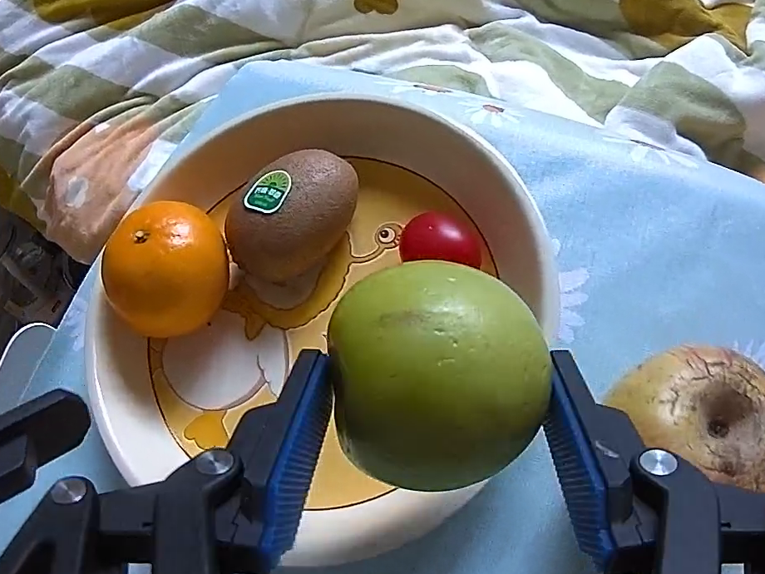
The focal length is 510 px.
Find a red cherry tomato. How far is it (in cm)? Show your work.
Pixel: (431, 235)
Endpoints: (401, 235), (478, 241)
Apparent size = √((478 - 401)² + (241 - 235)²) = 77 px
Actual size ≈ 3.0 cm
Distance = focal length · actual size / apparent size = 510 · 3.0 / 77 = 19.9 cm
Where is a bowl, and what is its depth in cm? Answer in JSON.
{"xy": [169, 401], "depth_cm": 19.6}
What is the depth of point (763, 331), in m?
0.189
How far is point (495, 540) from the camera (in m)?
0.165
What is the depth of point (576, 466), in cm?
8.5
